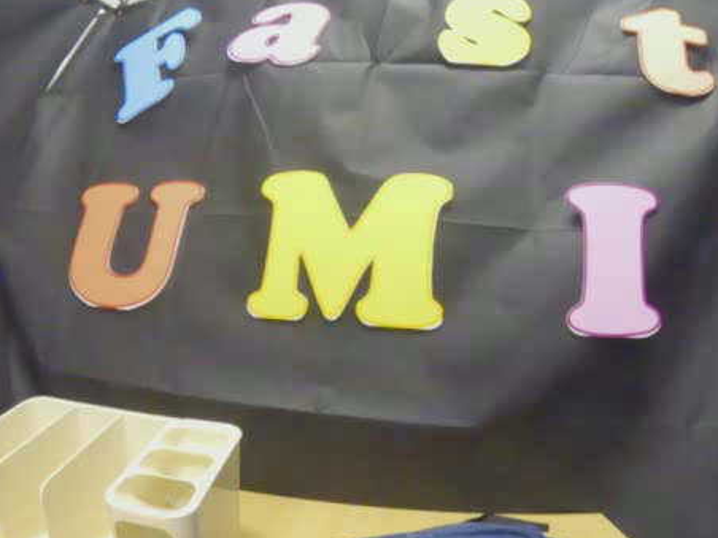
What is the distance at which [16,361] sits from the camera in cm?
96.7

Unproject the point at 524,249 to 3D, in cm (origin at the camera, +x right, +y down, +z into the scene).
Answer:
(27.2, -4.3, 83.5)

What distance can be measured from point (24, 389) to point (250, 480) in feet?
1.911

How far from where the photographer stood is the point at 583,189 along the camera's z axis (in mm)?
817

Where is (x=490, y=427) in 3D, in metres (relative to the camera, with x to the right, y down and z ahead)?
(0.211, 0.289, 0.789)

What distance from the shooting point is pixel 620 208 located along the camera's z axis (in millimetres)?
789

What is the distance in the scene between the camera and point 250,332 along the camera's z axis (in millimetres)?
905

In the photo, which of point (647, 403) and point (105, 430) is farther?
point (647, 403)

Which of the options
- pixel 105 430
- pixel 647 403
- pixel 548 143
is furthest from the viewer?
pixel 548 143

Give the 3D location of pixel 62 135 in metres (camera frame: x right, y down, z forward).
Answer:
(-0.767, -0.426, 1.136)

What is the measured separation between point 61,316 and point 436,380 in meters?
0.796

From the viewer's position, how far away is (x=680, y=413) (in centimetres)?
72.4

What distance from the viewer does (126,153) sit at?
3.501 feet

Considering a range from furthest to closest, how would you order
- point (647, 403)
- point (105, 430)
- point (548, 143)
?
point (548, 143) → point (647, 403) → point (105, 430)

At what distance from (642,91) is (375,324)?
0.717 metres

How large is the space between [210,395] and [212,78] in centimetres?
76.5

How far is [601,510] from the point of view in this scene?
741 mm

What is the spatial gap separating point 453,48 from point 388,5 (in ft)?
0.695

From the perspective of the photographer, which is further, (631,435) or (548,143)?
(548,143)

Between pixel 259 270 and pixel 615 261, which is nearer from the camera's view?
pixel 615 261

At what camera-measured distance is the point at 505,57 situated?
955 mm

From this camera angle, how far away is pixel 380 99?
0.976 metres

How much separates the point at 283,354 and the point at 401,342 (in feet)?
0.674
